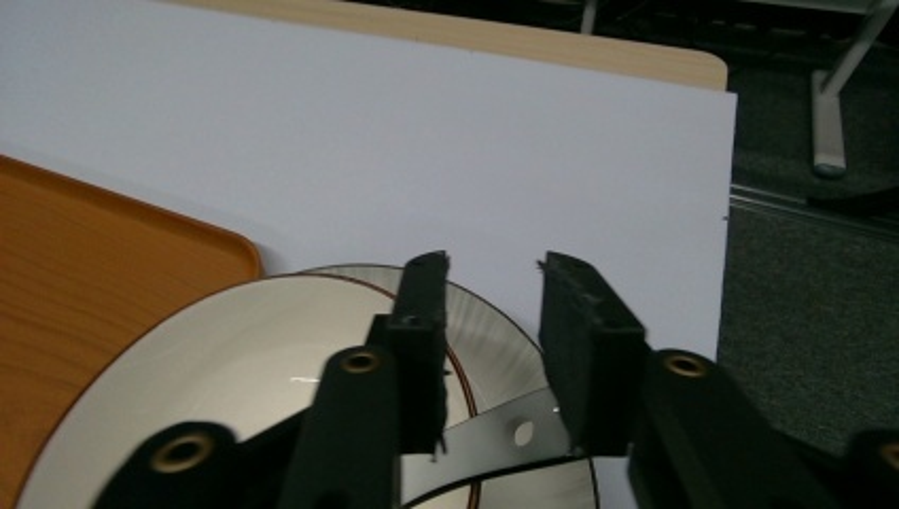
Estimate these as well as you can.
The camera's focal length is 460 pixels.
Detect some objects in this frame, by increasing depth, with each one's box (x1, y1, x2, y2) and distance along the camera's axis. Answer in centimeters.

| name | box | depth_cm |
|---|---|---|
| white plate | [19, 267, 596, 509] | 14.9 |
| brown wooden tray | [0, 155, 261, 507] | 25.0 |

